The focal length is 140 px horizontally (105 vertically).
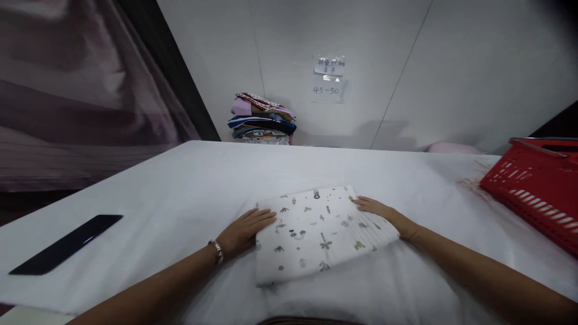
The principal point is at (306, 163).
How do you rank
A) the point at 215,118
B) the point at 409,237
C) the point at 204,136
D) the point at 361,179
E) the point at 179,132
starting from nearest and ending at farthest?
1. the point at 409,237
2. the point at 361,179
3. the point at 215,118
4. the point at 179,132
5. the point at 204,136

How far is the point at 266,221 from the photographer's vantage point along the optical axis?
0.356m

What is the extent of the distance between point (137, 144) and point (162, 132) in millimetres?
211

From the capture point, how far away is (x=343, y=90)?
3.562 ft

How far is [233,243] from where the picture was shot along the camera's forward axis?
29.9cm

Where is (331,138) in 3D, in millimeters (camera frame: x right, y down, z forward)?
(255, -336, 1445)

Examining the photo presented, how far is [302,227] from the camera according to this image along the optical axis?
35.3 centimetres

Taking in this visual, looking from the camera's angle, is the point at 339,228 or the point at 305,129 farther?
the point at 305,129

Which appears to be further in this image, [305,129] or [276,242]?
[305,129]

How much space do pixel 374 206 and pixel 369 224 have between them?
73 mm

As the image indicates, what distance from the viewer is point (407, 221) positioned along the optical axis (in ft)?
1.144

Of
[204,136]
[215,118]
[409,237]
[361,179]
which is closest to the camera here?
[409,237]

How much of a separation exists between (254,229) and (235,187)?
0.241 m

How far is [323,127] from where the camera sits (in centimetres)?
133.1

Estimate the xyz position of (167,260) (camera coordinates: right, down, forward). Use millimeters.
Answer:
(-306, 283, 307)

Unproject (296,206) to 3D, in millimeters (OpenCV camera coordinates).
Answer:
(-29, 167, 409)

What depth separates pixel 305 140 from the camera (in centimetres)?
142.5

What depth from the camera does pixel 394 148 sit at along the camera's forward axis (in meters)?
1.536

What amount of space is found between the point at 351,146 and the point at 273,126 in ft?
2.789

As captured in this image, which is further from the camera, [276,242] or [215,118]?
[215,118]

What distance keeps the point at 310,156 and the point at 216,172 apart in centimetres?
43.8

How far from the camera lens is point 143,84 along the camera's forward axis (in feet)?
3.448

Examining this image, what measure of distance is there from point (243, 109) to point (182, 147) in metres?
0.466
